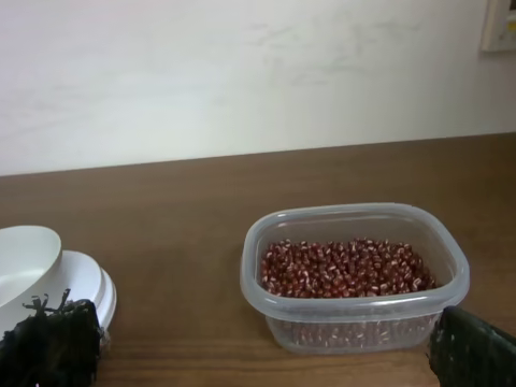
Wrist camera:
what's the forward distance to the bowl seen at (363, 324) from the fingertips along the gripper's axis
Looks like 10.6 centimeters.

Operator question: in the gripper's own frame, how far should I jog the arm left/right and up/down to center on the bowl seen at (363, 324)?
Move 6.2 centimeters right and 10.7 centimeters down.

